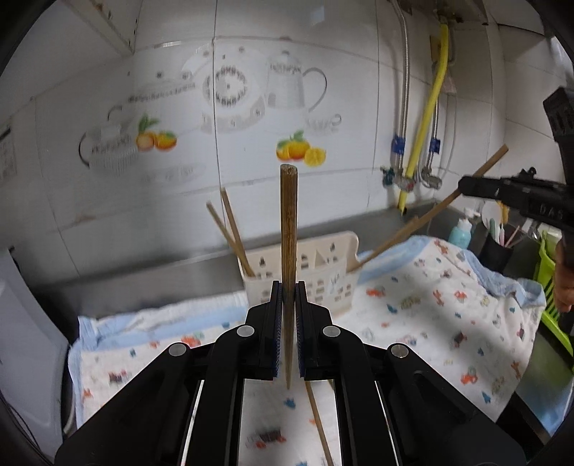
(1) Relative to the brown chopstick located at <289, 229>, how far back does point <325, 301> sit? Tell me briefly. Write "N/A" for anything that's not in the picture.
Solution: 9.7 inches more distance.
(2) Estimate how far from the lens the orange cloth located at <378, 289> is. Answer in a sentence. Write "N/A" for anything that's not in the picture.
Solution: N/A
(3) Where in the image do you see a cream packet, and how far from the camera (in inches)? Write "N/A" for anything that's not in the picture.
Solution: N/A
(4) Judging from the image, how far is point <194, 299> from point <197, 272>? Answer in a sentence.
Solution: It's about 2.5 inches.
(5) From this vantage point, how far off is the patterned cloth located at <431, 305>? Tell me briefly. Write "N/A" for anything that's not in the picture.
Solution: Depth: 15.3 inches.
